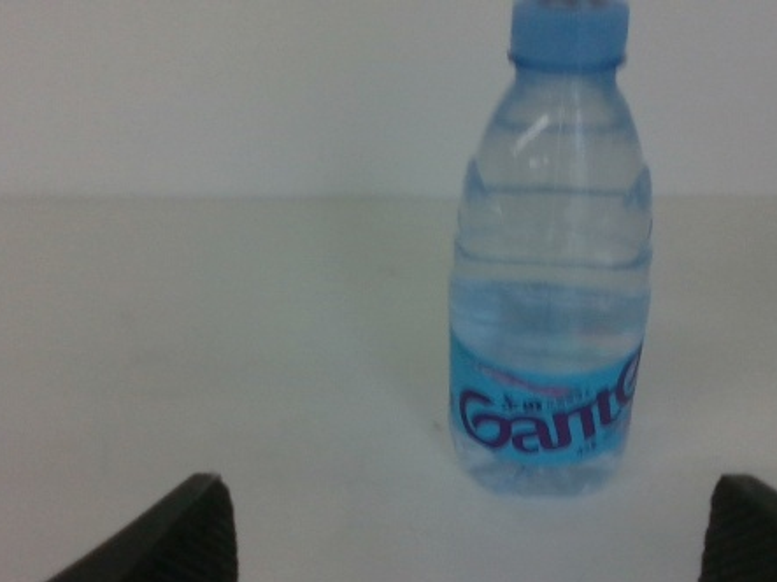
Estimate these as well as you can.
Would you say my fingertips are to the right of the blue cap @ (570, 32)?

No.

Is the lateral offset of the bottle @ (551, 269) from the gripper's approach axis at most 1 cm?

No.

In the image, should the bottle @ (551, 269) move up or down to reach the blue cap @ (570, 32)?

Up.

